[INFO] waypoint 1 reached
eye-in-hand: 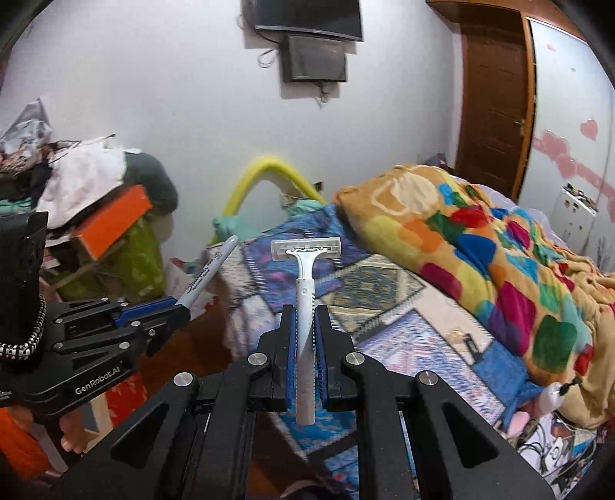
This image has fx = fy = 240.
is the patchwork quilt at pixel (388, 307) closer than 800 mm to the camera Yes
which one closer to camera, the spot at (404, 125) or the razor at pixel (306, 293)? razor at pixel (306, 293)
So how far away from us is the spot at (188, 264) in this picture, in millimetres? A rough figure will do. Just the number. 1228
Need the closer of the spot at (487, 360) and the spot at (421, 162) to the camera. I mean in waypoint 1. spot at (487, 360)
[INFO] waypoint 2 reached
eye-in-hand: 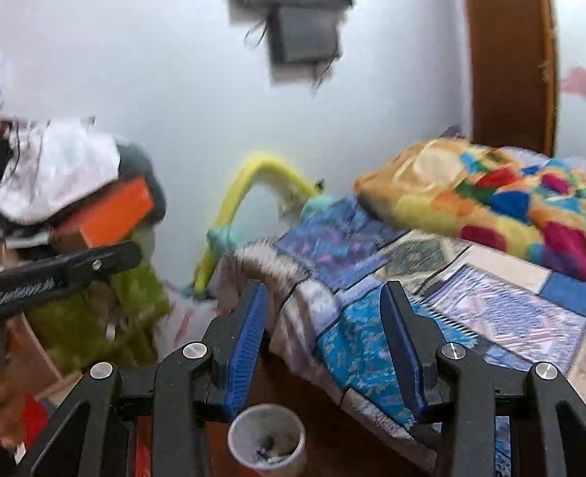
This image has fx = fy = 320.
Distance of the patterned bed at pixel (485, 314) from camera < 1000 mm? Yes
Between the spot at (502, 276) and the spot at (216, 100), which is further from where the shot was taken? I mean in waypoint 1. spot at (216, 100)
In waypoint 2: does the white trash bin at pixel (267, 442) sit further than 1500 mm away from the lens No
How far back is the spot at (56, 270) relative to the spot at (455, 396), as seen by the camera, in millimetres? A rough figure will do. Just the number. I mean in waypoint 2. 59
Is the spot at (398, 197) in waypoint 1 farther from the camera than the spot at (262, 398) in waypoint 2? No
